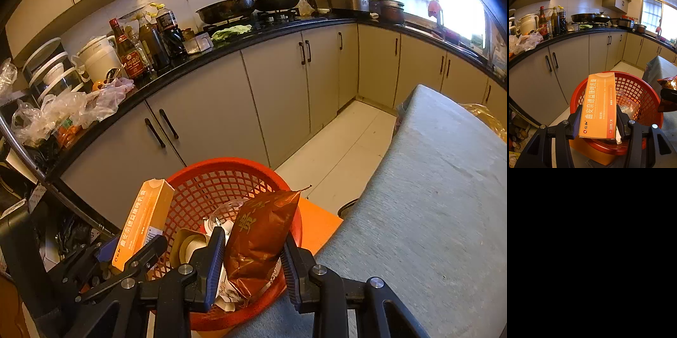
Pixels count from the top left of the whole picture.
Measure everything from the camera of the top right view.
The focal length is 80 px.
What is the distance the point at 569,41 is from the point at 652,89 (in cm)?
58.7

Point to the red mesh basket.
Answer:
(640, 87)

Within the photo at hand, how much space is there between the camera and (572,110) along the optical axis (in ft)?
0.45

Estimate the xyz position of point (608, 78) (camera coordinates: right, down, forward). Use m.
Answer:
(0.026, -0.010, 0.132)

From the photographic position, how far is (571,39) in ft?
1.71

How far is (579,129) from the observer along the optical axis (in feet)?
0.29

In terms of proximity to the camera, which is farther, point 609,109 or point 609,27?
point 609,27

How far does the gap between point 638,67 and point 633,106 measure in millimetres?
1698

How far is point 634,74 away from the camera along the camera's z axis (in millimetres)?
1440

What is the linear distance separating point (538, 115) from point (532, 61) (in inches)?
18.65

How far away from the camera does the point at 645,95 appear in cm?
18.9

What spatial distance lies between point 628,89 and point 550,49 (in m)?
0.50

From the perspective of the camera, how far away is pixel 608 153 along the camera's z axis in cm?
8.0

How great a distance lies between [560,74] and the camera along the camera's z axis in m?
0.61

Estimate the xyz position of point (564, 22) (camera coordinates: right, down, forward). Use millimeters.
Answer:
(-269, -549, 516)

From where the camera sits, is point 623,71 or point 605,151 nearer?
point 605,151

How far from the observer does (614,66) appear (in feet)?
5.24

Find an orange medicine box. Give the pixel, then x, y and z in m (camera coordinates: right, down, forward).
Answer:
[599,106], at (0.009, 0.030, 0.106)

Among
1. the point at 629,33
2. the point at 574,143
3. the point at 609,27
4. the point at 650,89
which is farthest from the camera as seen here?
the point at 629,33

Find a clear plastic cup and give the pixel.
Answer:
(626, 103)
